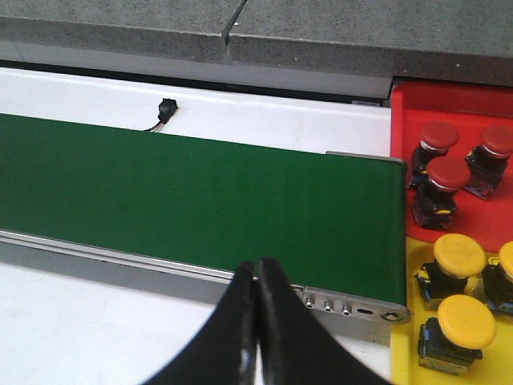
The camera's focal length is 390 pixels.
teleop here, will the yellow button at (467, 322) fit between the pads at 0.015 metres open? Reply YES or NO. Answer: NO
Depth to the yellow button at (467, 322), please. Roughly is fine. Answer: 0.28 metres
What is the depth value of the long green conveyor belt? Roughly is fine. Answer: 0.37 metres
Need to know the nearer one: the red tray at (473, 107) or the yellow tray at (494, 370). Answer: the yellow tray
